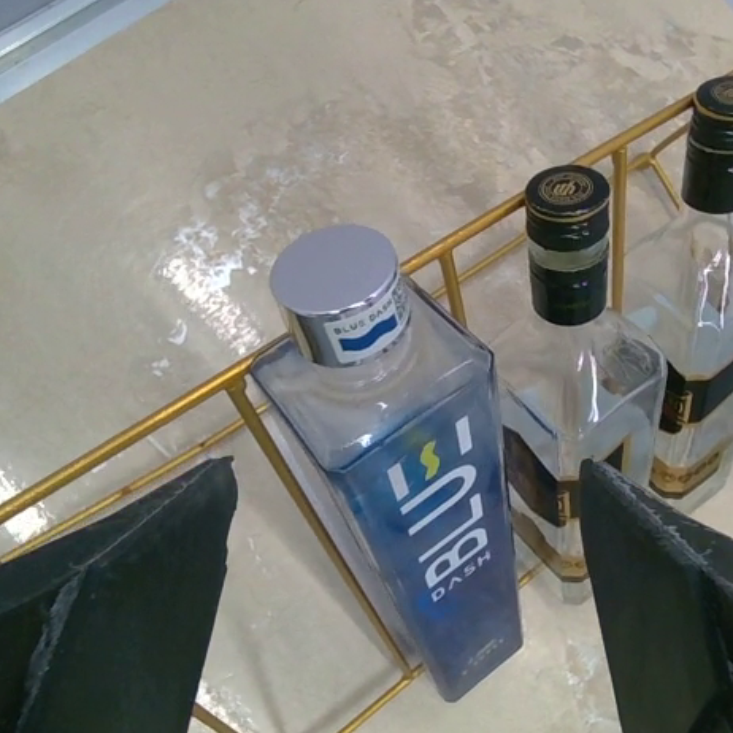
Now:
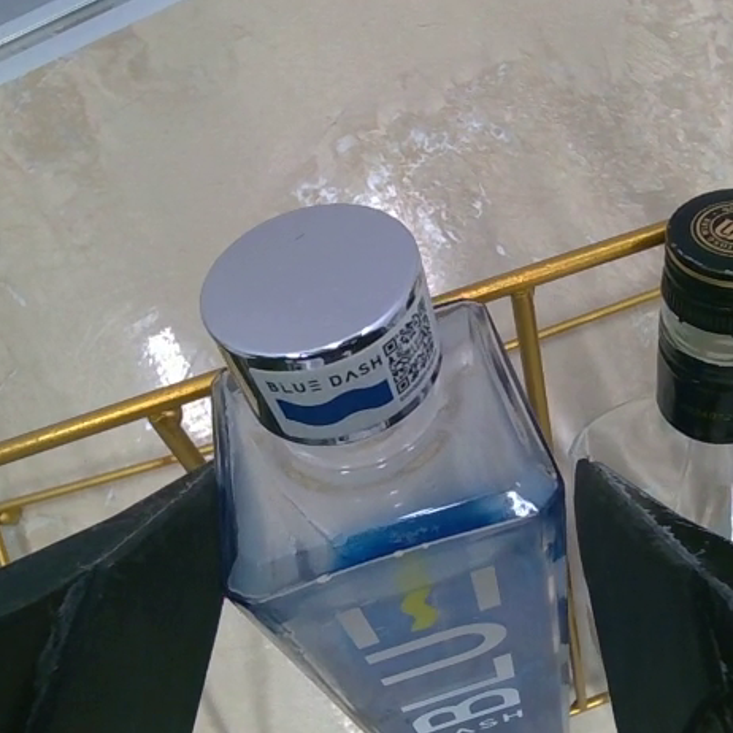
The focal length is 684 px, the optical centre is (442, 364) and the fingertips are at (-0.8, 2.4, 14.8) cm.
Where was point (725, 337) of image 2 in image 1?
[571, 253]
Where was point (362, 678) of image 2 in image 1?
[397, 530]
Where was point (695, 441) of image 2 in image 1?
[563, 329]
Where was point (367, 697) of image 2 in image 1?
[398, 551]
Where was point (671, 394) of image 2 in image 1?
[544, 300]
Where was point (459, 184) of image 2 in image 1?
[316, 206]
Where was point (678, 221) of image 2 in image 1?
[530, 190]
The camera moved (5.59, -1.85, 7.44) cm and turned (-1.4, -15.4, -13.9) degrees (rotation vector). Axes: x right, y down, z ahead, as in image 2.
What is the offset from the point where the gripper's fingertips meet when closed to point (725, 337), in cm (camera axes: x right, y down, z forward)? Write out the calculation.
Same point in image 1: (571, 253)
Lens distortion: small
Without the rotation = (571, 253) rotated by (1.4, 15.4, 13.9) degrees = (805, 286)
Disparity in x = 805 − 725 = 80 px
Pixels from centre = 805 − 442 = 363 px
Depth = (focal length × move right − pixels from centre × move ahead) ÷ disparity = (684 × 5.59 − 363 × 7.44) ÷ 80 = (3823.56 − 2700.72) ÷ 80 = 1122.84 ÷ 80 = 14.0 cm
Right of the camera = (x − centre x) × depth ÷ focal length = (725 − 442) × 14.0 ÷ 684 = 5.8 cm
Down from the camera = (y − centre y) × depth ÷ focal length = (337 − 364) × 14.0 ÷ 684 = -0.6 cm
Offset = (right, down, depth) − fingertips = (5.8, -0.6, 14.0) − (-0.8, 2.4, 14.8) = (6.6, -3.0, -0.8) cm
Would closing now pinch that exact spot? no
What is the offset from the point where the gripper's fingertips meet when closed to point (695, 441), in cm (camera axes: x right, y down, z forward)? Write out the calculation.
Same point in image 1: (563, 329)
Lens distortion: small
Without the rotation = (563, 329) rotated by (1.4, 15.4, 13.9) degrees = (773, 365)
Disparity in x = 773 − 695 = 78 px
Pixels from centre = 773 − 442 = 331 px
Depth = (focal length × move right − pixels from centre × move ahead) ÷ disparity = (684 × 5.59 − 331 × 7.44) ÷ 78 = (3823.56 − 2462.64) ÷ 78 = 1360.92 ÷ 78 = 17.4 cm
Right of the camera = (x − centre x) × depth ÷ focal length = (695 − 442) × 17.4 ÷ 684 = 6.4 cm
Down from the camera = (y − centre y) × depth ÷ focal length = (441 − 364) × 17.4 ÷ 684 = 2.0 cm
Offset = (right, down, depth) − fingertips = (6.4, 2.0, 17.4) − (-0.8, 2.4, 14.8) = (7.2, -0.4, 2.6) cm
Would closing now pinch that exact spot? no
